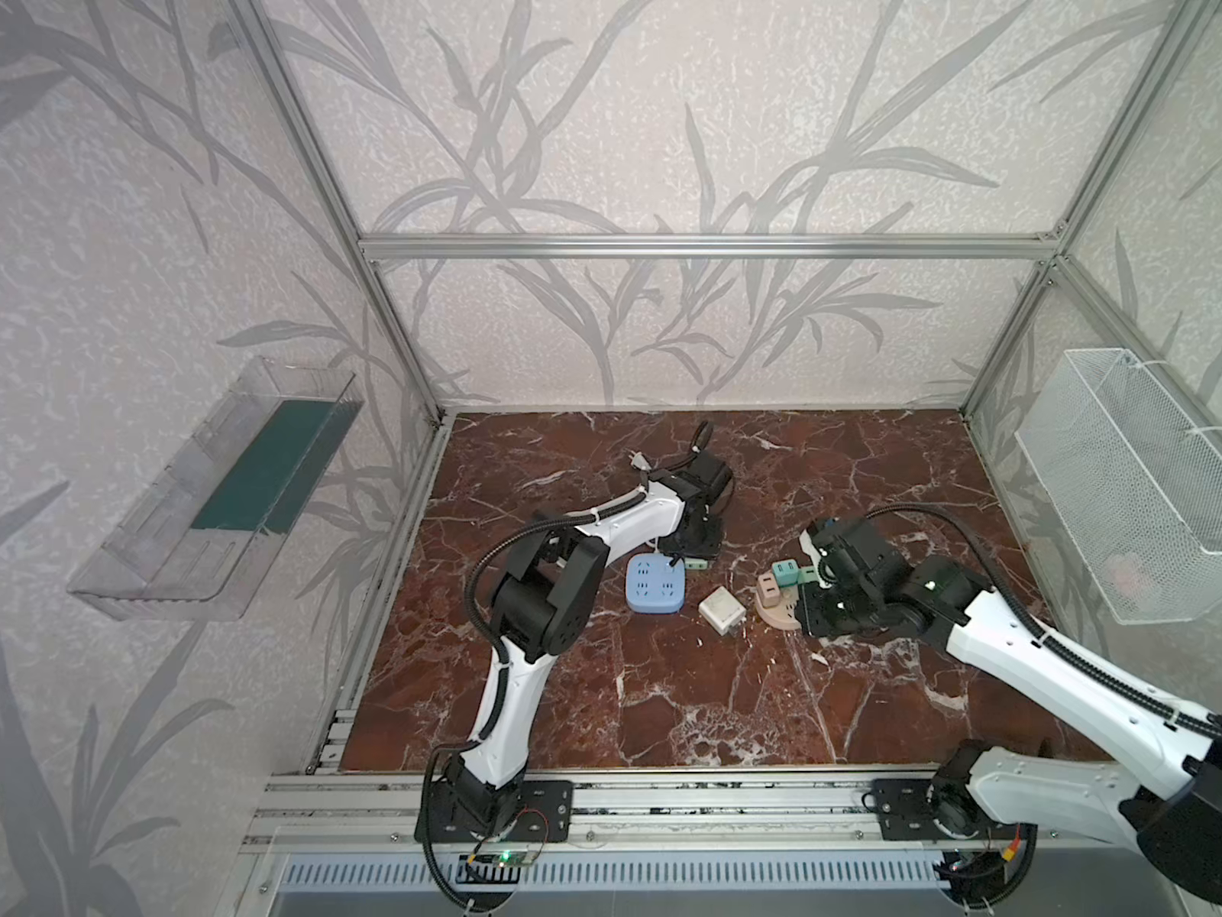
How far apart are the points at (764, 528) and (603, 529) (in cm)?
51.0
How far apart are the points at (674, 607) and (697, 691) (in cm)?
13.7
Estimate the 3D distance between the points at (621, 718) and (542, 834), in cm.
17.2
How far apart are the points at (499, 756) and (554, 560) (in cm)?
22.9
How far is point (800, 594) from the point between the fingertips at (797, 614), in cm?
10.5
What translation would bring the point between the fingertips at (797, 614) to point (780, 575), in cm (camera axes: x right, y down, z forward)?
-0.2, -2.9, 12.0
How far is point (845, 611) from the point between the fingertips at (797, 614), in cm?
14.4
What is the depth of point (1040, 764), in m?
0.583
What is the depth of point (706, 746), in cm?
80.8
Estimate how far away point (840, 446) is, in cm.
118.7
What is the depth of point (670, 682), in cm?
86.9
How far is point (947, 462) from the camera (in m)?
1.151
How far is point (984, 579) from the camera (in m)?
0.535
